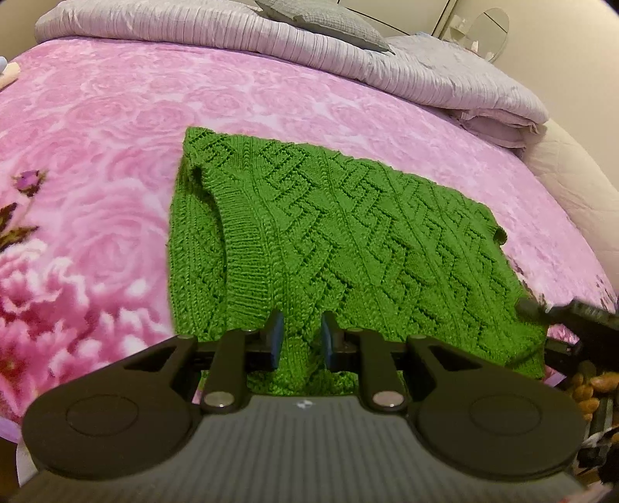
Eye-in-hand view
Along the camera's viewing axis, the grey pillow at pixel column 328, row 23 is 0.63 metres out.
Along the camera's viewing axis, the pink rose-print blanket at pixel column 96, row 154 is 0.22 metres out.
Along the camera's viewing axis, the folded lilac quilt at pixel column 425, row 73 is 0.70 metres out.
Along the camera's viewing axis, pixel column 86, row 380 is 0.05 metres out.
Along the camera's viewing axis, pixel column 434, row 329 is 0.19 metres out.
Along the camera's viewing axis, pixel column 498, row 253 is 0.29 metres out.
